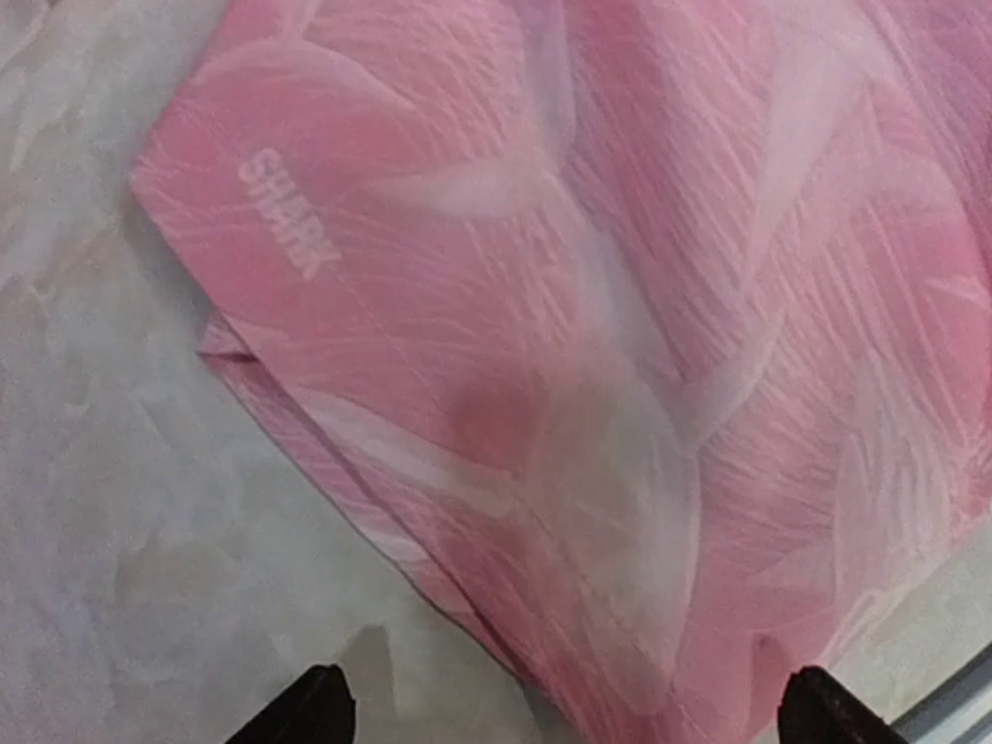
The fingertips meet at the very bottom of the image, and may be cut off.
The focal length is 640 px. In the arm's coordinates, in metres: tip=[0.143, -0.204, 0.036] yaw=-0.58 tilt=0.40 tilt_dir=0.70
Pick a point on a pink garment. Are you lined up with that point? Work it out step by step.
Pink garment: pixel (640, 264)
Going straight down, the gripper lands at: (548, 631)
Error right in the image ≈ 0.016 m
Error up in the image ≈ 0.072 m
Image right, in the arm's axes = (cos(yaw), sin(yaw)) = (cos(-0.58), sin(-0.58)) = (0.836, -0.548)
Image up, in the arm's axes = (-sin(yaw), cos(yaw)) = (0.548, 0.836)
Move = error right × image right + error up × image up = 0.016 × (0.836, -0.548) + 0.072 × (0.548, 0.836) = (0.053, 0.051) m
Target = tip + move = (0.143, -0.204) + (0.053, 0.051) = (0.196, -0.153) m
Distance to move = √(0.053² + 0.051²) = 0.074 m
Lined up (within 0.02 m)? 0.074 ≥ 0.02, so no
